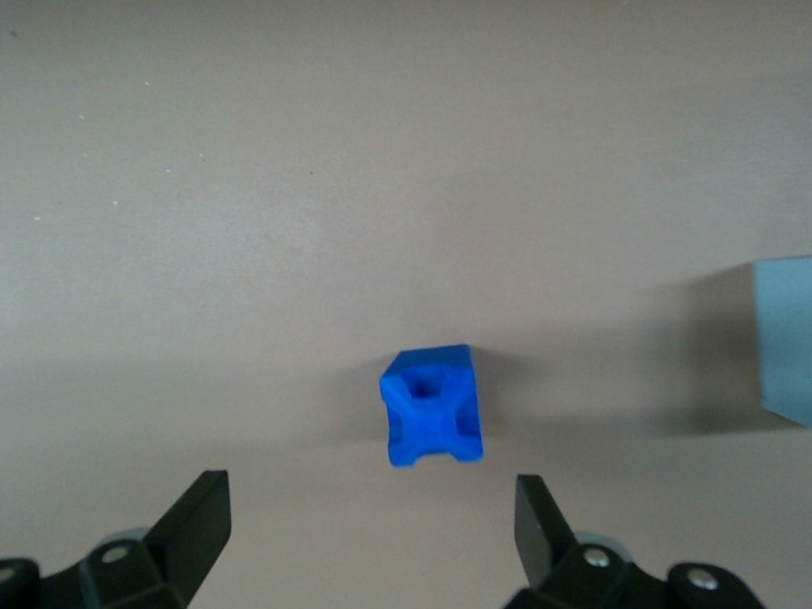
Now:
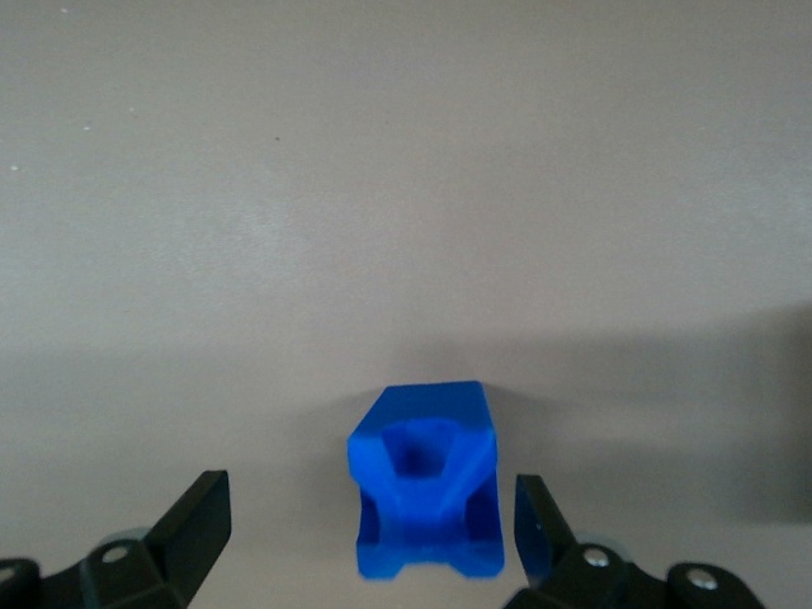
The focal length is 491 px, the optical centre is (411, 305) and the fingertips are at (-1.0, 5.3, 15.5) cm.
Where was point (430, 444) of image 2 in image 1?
[432, 379]
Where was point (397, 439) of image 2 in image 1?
[411, 377]
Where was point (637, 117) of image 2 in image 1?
[573, 147]
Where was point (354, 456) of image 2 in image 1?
[384, 388]
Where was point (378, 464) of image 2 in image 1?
[400, 392]
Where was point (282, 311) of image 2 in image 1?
[320, 300]
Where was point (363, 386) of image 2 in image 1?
[382, 352]
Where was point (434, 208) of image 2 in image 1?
[429, 220]
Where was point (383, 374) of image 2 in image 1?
[397, 343]
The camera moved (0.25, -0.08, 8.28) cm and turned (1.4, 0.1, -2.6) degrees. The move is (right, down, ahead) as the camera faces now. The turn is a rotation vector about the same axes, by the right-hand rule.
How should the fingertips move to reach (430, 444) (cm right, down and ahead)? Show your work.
Match in image 1: (432, 379)
Lens distortion: small
Corrected for the turn = (432, 379) rotated by (-1.4, -0.1, 2.6) degrees = (428, 392)
Parallax in y = 392 − 444 = -52 px
Pixels from centre = 392 − 305 = 87 px
Depth = (focal length × move down − pixels from centre × move ahead) ÷ parallax = (491 × (-0.08) − 87 × 8.28) ÷ (-52) = (-39.28 − 720.36) ÷ (-52) = -759.64 ÷ (-52) = 14.6 cm
Right of the camera = (x − centre x) × depth ÷ focal length = (430 − 411) × 14.6 ÷ 491 = 0.6 cm
Down from the camera = (y − centre y) × depth ÷ focal length = (444 − 305) × 14.6 ÷ 491 = 4.1 cm
From the fingertips = (right, down, depth) − fingertips = (0.6, 4.1, 14.6) − (-1.0, 5.3, 15.5) = (1.6, -1.2, -0.9) cm
Between the fingers? maybe
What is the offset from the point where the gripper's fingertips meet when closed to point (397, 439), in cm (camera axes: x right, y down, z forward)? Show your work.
Match in image 1: (411, 377)
Lens distortion: small
Corrected for the turn = (411, 377) rotated by (-1.4, -0.1, 2.6) degrees = (407, 389)
Parallax in y = 389 − 439 = -50 px
Pixels from centre = 389 − 305 = 84 px
Depth = (focal length × move down − pixels from centre × move ahead) ÷ parallax = (491 × (-0.08) − 84 × 8.28) ÷ (-50) = (-39.28 − 695.52) ÷ (-50) = -734.8 ÷ (-50) = 14.7 cm
Right of the camera = (x − centre x) × depth ÷ focal length = (397 − 411) × 14.7 ÷ 491 = -0.4 cm
Down from the camera = (y − centre y) × depth ÷ focal length = (439 − 305) × 14.7 ÷ 491 = 4.0 cm
From the fingertips = (right, down, depth) − fingertips = (-0.4, 4.0, 14.7) − (-1.0, 5.3, 15.5) = (0.6, -1.3, -0.8) cm
Between the fingers? maybe
